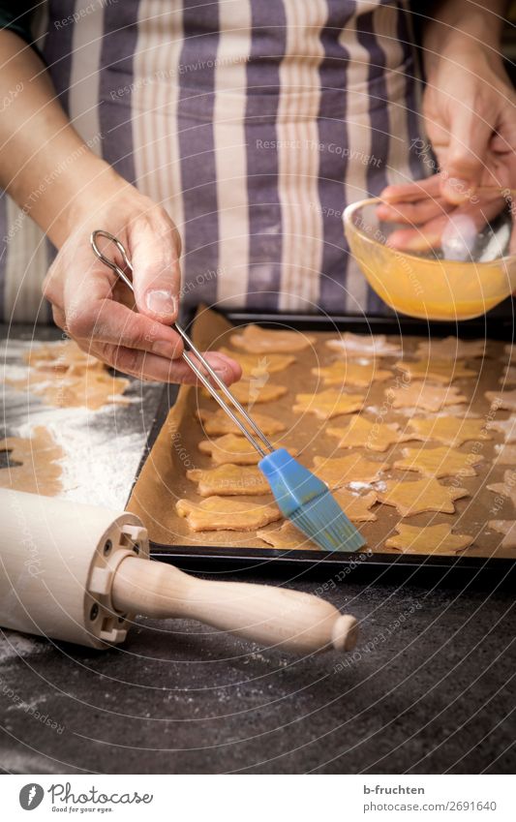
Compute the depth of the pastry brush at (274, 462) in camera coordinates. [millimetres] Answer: ~663 mm
